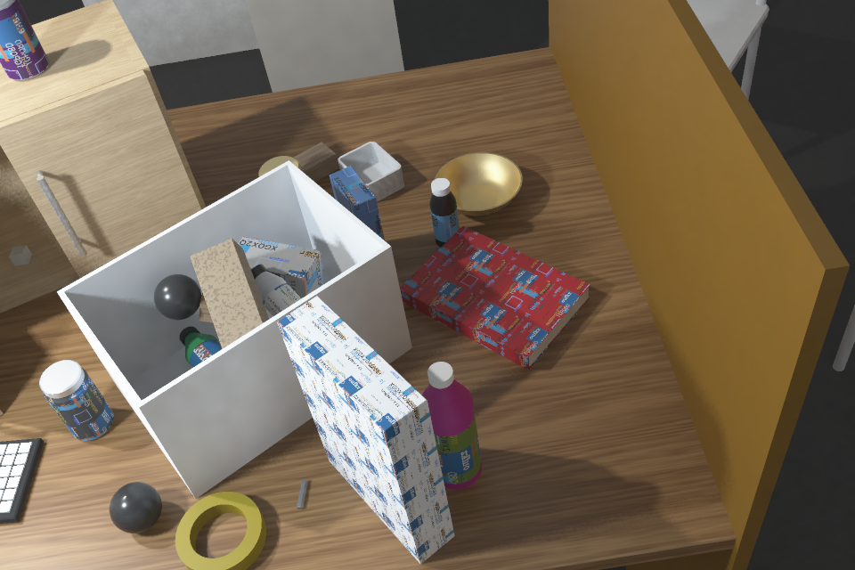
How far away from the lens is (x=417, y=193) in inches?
62.37

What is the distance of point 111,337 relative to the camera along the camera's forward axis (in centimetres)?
129.5

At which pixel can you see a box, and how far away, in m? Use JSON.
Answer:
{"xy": [370, 426], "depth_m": 0.918}

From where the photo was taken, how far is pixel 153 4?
11.164 feet

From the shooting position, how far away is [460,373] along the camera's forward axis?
1303mm

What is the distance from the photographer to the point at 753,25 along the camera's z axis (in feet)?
8.202

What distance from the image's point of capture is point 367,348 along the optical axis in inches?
37.91

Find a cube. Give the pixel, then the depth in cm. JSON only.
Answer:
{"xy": [20, 255], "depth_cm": 153.5}

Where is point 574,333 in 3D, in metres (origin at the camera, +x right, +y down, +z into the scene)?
(0.222, 0.073, 1.328)

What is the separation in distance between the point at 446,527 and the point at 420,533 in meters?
0.049

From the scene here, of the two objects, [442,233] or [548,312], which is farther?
[442,233]

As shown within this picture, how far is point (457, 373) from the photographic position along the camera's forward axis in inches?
51.32

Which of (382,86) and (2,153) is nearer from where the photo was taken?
(2,153)

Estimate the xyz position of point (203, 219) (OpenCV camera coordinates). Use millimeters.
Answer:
(-326, -95, 1285)

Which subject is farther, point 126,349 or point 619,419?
point 126,349

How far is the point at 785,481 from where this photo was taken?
204.9 centimetres

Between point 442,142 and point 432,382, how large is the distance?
0.745 m

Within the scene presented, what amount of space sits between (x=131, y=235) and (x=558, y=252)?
725 millimetres

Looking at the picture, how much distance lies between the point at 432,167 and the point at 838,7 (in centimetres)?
242.2
